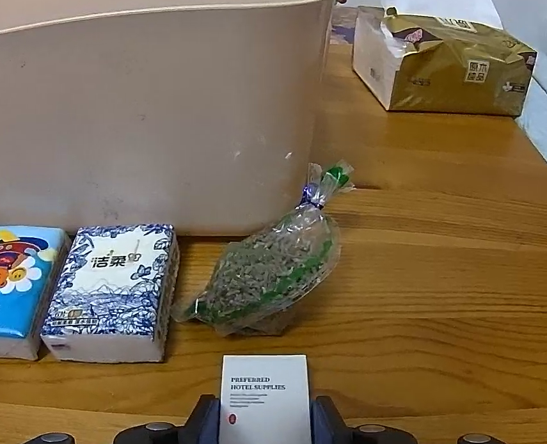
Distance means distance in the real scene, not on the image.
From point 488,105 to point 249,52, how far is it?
0.281 metres

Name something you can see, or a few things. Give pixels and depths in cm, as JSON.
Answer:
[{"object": "white box", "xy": [266, 437], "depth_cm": 12.6}, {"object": "table", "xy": [432, 258], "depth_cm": 23.4}]

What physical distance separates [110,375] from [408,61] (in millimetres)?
292

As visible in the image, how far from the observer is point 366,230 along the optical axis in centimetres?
24.8

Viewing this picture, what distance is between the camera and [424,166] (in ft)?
0.989

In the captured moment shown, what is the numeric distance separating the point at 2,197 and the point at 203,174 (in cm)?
10.1

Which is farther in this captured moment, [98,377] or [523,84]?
[523,84]

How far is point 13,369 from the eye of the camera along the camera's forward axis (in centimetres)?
17.3

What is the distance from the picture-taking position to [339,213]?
259mm

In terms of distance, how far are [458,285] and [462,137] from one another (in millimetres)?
163

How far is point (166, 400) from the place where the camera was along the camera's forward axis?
0.549ft

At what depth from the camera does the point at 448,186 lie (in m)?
0.286

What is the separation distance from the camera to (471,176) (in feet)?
0.978

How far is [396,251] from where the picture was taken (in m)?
0.236

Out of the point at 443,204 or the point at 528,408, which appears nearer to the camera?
the point at 528,408

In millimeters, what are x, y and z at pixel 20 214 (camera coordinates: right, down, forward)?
(-124, -7, 213)

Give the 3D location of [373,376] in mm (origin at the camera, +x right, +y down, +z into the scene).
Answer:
(40, 60, 179)

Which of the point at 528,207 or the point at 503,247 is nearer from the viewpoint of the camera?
the point at 503,247
